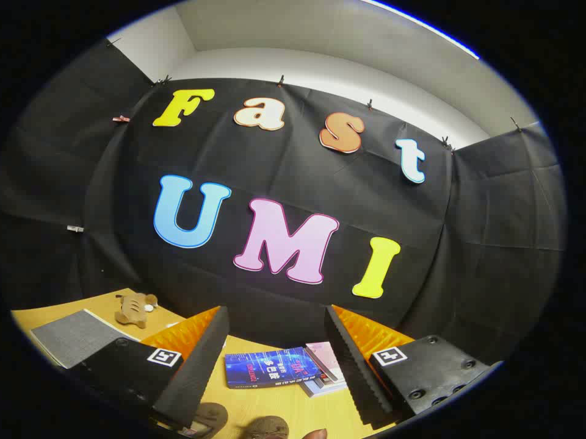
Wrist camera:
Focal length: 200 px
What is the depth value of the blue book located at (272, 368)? Maybe 16.5 in.
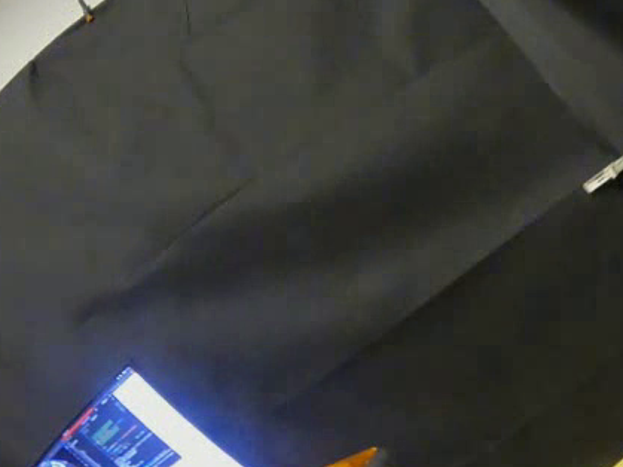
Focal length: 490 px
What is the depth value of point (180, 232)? Maybe 37.2 in.
